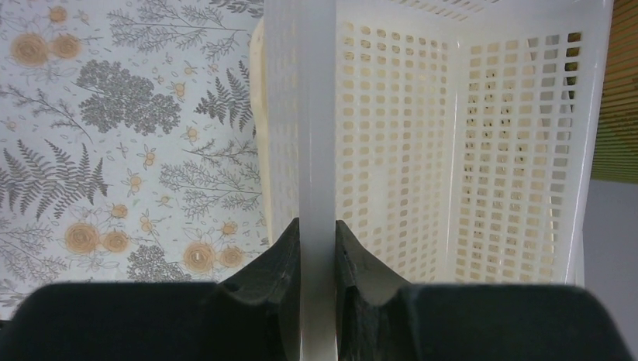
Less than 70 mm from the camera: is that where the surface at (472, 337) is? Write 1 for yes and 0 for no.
1
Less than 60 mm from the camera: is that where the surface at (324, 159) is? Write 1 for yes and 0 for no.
0
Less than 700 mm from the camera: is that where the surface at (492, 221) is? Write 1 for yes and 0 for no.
1
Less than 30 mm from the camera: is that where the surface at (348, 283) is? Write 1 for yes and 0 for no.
0
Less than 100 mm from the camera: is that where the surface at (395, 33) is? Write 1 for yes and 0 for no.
0
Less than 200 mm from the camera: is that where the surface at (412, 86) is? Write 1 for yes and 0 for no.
0
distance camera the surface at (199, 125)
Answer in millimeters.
438 mm
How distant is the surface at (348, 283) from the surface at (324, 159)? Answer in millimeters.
46 mm
